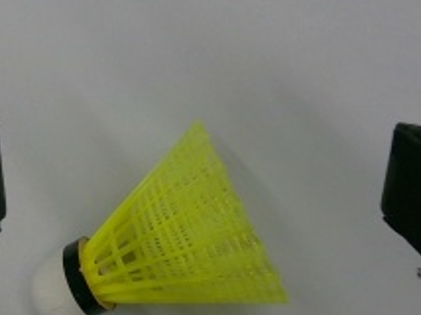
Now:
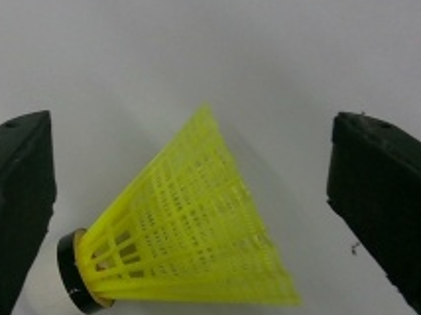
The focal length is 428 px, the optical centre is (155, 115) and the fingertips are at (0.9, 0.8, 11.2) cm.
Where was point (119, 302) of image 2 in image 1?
[120, 305]
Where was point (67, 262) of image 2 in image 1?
[73, 268]
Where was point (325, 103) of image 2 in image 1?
[320, 124]
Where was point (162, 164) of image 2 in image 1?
[160, 174]
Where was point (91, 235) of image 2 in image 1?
[95, 241]
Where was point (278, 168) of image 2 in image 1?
[270, 184]
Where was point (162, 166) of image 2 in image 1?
[160, 176]
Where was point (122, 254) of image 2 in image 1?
[124, 259]
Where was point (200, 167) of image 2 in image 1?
[195, 178]
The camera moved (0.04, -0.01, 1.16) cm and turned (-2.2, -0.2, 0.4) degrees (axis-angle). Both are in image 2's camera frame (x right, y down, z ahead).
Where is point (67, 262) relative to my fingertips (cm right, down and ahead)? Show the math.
Match in image 1: (73, 268)
Lens distortion: small
Corrected for the turn = (73, 268) rotated by (2.2, 0.2, -0.4) degrees = (77, 250)
Disparity in y = 250 − 262 = -12 px
Pixels from centre = 250 − 115 = 135 px
Depth = (focal length × move down − pixels from centre × move ahead) ÷ disparity = (428 × (-0.01) − 135 × 1.16) ÷ (-12) = (-4.28 − 156.6) ÷ (-12) = -160.88 ÷ (-12) = 13.4 cm
Right of the camera = (x − centre x) × depth ÷ focal length = (67 − 155) × 13.4 ÷ 428 = -2.8 cm
Down from the camera = (y − centre y) × depth ÷ focal length = (262 − 115) × 13.4 ÷ 428 = 4.6 cm
From the fingertips = (right, down, depth) − fingertips = (-2.8, 4.6, 13.4) − (0.9, 0.8, 11.2) = (-3.7, 3.8, 2.2) cm
Would closing now pinch that exact spot? no
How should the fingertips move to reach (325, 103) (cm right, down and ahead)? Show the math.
Match in image 1: (320, 124)
Lens distortion: small
Corrected for the turn = (320, 124) rotated by (2.2, 0.2, -0.4) degrees = (322, 106)
Disparity in x = 322 − 325 = -3 px, too small to triangulate
Depth by eye ≈ 17.7 cm
Right of the camera = (x − centre x) × depth ÷ focal length = (325 − 155) × 17.7 ÷ 428 = 7.0 cm
Down from the camera = (y − centre y) × depth ÷ focal length = (103 − 115) × 17.7 ÷ 428 = -0.5 cm
From the fingertips = (right, down, depth) − fingertips = (7.0, -0.5, 17.7) − (0.9, 0.8, 11.2) = (6.1, -1.3, 6.5) cm
Would closing now pinch that exact spot? no
